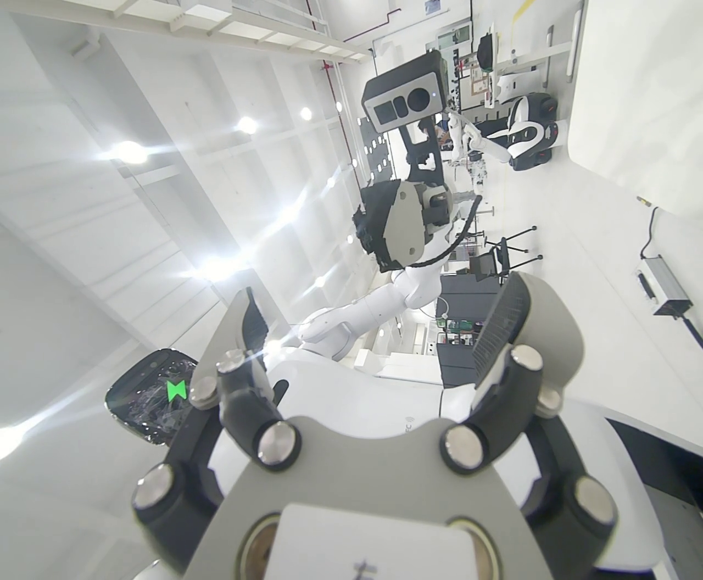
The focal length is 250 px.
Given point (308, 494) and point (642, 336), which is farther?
point (642, 336)

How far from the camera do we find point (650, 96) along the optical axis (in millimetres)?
288

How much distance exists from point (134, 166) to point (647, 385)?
18.476 ft

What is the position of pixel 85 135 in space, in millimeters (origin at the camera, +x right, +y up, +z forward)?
(-3495, 1655, 2962)

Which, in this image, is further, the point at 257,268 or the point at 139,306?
the point at 257,268

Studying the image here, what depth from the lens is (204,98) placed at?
414.0 cm

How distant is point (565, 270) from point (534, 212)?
3.900ft

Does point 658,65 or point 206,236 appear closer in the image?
point 658,65

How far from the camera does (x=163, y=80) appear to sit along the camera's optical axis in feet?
12.19

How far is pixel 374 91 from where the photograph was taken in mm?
202

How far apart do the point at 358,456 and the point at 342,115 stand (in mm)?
7889

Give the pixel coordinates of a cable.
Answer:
(650, 233)

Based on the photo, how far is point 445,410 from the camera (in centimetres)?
34.5

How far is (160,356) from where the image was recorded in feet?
1.80

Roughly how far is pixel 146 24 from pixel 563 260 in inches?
245.19

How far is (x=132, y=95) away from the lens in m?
3.39

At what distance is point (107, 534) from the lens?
9.354ft

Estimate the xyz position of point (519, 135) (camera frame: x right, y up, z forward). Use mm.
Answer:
(1337, 1233, 2224)
